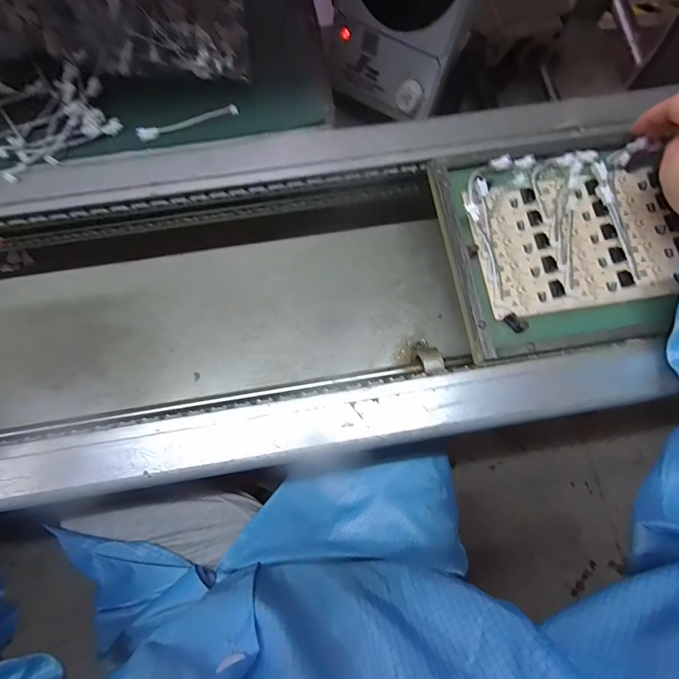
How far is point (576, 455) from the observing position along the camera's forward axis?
962 mm

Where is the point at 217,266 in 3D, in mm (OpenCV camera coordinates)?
(-147, -88, 425)

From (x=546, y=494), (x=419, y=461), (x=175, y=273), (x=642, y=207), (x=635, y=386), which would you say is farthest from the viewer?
(x=546, y=494)

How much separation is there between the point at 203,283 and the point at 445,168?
292 mm

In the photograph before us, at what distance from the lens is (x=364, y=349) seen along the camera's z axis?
0.414 metres

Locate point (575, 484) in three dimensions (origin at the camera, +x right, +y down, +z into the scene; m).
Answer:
(0.625, 0.384, 0.934)

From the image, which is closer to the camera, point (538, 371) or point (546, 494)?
point (538, 371)

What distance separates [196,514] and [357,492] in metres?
0.225

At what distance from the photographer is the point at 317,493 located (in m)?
0.473

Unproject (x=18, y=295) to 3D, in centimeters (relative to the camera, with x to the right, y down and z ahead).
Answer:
(-37.5, -5.1, 41.3)

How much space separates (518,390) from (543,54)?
1.567 feet

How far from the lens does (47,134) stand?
1.144 ft

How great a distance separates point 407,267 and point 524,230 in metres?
0.139

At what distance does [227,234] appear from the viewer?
0.578m

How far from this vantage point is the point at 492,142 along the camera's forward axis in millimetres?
352

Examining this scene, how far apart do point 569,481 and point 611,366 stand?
2.729 feet

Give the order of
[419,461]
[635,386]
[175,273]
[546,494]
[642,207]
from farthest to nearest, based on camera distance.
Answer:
[546,494], [419,461], [175,273], [642,207], [635,386]

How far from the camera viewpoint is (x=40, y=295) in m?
0.415

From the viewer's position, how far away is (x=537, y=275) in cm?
32.3

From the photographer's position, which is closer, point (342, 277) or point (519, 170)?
point (519, 170)

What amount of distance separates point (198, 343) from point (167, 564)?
0.887ft

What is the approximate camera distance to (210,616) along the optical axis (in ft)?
0.917

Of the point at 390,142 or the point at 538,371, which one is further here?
the point at 390,142
